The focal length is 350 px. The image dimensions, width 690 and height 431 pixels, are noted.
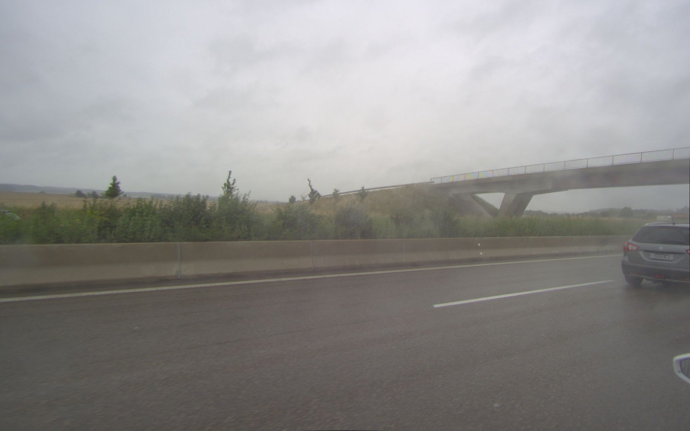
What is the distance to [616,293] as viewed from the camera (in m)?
6.95

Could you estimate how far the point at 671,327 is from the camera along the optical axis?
250 inches

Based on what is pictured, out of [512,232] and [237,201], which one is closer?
[237,201]

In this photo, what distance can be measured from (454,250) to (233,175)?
2742cm

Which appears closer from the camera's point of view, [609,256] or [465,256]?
[609,256]

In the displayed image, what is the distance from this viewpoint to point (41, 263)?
7303mm

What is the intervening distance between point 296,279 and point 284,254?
30.7 inches

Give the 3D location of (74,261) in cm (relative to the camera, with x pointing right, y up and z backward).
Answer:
(-583, -89, -757)

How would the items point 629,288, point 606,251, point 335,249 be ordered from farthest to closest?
1. point 335,249
2. point 606,251
3. point 629,288

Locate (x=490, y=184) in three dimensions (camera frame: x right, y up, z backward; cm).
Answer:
(2104, 474, -5230)

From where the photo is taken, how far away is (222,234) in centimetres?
931

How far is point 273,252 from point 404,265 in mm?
4743

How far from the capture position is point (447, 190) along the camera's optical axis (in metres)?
59.2

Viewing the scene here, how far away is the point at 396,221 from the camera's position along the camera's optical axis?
12.8 meters

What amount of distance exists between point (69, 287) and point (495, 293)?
28.7 ft

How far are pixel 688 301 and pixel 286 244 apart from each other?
8616 millimetres

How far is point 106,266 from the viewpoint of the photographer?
7.87 m

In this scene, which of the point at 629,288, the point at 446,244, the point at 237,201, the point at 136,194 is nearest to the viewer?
the point at 629,288

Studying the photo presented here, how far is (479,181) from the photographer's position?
2113 inches

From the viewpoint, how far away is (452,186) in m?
58.3

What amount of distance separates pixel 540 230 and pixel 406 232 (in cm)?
817

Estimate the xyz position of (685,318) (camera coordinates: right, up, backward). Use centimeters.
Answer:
(593, -169, -621)
